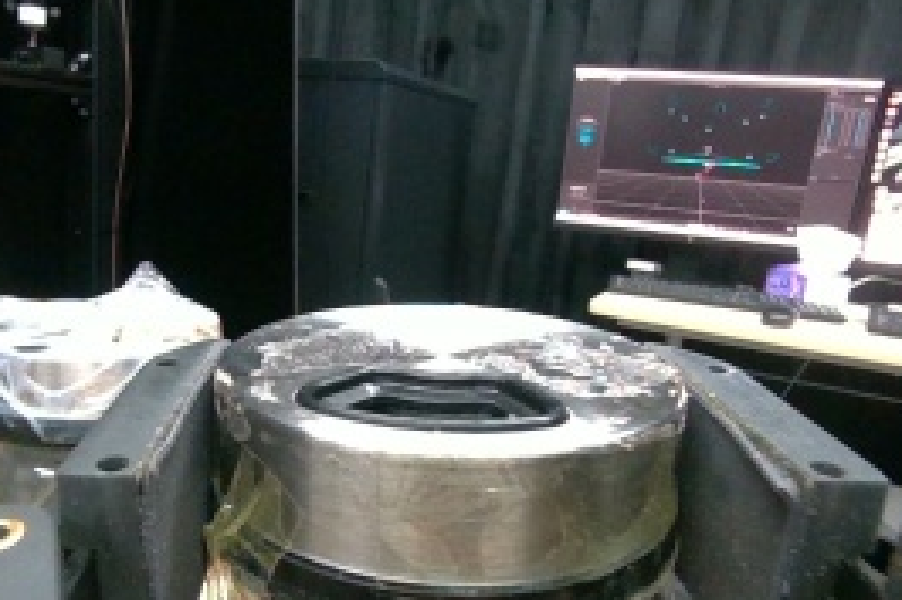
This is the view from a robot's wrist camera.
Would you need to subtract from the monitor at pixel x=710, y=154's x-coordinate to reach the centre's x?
yes

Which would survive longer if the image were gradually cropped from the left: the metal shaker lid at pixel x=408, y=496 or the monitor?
the monitor

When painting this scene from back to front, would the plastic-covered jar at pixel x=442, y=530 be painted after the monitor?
yes

